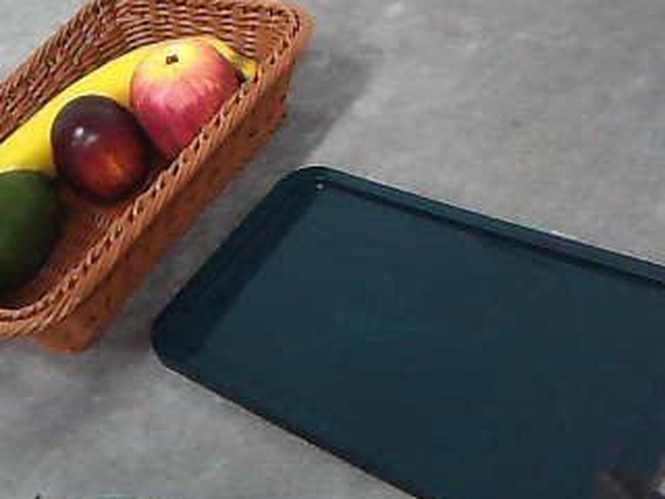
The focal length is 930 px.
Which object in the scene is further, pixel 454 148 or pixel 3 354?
pixel 454 148

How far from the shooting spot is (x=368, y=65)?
0.652m

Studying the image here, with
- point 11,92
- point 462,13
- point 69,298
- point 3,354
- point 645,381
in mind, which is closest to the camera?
point 645,381

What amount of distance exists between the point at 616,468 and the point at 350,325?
0.490 ft

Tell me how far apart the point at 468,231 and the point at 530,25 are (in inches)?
7.62

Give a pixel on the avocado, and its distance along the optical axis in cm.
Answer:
(9, 233), 52.7 cm

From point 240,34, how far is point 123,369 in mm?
250

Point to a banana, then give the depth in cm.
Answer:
[28,146], 58.8 cm

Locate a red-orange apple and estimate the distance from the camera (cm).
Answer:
[183, 94], 56.2 cm

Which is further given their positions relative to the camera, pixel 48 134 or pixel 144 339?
pixel 48 134

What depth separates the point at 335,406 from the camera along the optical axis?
0.458m

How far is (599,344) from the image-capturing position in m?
0.453

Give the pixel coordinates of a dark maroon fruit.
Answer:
(100, 146)

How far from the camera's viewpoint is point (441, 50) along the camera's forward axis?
646mm

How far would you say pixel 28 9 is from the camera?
823 mm

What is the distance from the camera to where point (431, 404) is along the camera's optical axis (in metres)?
0.448

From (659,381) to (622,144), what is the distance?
0.165 metres

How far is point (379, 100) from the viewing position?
62.4 centimetres

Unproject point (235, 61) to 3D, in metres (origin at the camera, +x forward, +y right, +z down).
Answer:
(0.608, -0.063, -0.122)

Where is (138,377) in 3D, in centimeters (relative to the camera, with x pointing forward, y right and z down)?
(50.1, -10.6, 7.0)

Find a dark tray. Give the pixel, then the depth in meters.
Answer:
[451,354], 0.467 meters

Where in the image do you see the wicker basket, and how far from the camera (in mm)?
(192,208), 566 mm

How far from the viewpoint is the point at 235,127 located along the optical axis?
56.7 centimetres
